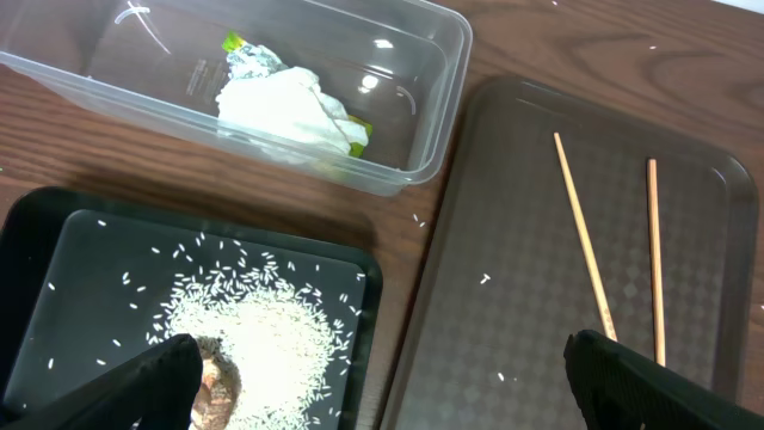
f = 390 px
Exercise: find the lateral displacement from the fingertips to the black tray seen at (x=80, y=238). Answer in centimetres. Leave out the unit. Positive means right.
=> -24.6
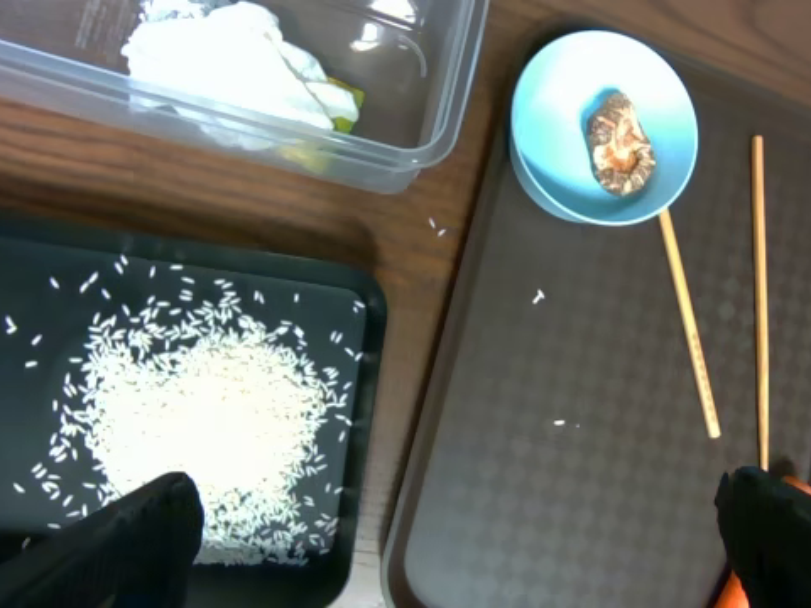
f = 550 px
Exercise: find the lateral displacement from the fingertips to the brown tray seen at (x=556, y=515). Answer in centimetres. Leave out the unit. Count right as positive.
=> 6.1
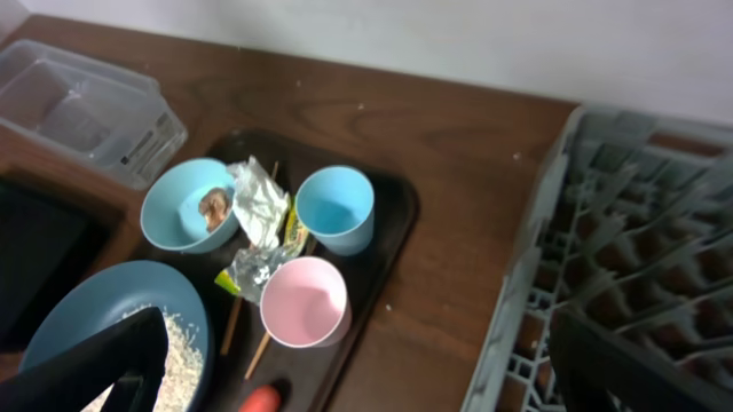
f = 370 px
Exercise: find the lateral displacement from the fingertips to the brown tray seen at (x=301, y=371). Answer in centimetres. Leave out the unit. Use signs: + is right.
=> -6.3
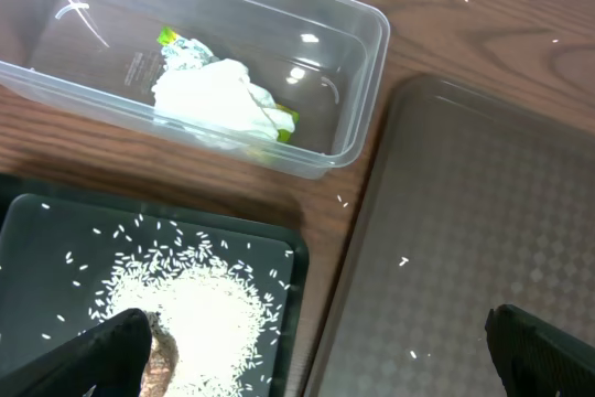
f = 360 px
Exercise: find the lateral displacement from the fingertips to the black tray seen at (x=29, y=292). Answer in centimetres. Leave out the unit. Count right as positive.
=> -24.3
